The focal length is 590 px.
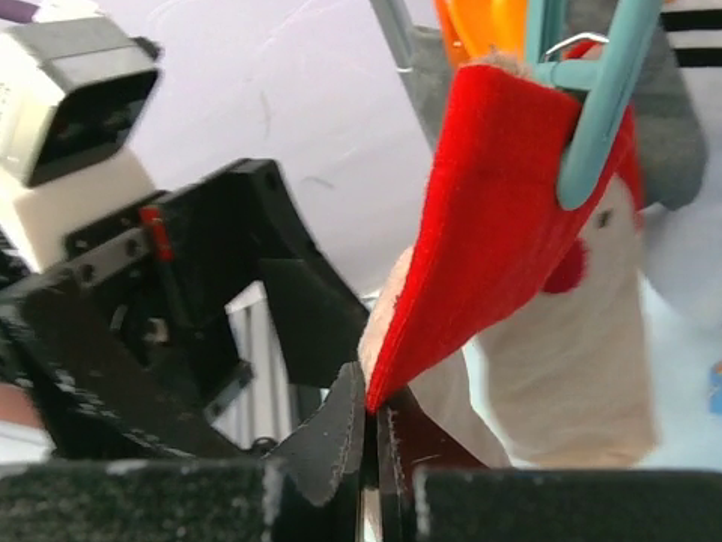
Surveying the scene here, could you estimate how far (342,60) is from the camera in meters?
0.59

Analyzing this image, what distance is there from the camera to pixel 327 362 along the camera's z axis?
280mm

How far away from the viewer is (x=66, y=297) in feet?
0.58

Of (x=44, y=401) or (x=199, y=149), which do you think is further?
(x=199, y=149)

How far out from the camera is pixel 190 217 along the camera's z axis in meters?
0.23

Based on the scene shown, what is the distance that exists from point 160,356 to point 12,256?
0.232ft

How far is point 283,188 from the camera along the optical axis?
261 millimetres

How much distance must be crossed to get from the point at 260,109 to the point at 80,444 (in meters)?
0.48

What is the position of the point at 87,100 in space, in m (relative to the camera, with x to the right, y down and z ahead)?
(-0.082, -0.052, 0.180)

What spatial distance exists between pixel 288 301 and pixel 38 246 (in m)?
0.11

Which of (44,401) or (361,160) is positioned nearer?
(44,401)

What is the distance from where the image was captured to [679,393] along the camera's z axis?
0.43 meters

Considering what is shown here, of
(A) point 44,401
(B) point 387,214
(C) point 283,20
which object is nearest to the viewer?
(A) point 44,401

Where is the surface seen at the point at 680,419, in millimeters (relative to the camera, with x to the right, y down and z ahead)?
(233, 108, 422)

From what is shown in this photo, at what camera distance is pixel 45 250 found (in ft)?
0.65

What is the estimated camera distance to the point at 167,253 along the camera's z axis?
0.741ft

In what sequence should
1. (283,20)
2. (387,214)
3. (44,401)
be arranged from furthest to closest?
(387,214), (283,20), (44,401)

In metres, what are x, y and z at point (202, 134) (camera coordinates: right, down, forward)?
(-0.169, -0.148, 0.634)

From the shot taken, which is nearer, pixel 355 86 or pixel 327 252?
pixel 355 86

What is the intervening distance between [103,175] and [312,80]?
41.8 cm

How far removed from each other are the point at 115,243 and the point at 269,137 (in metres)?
0.46

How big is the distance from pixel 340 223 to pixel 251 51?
23.4 cm

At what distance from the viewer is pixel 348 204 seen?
71.3 centimetres
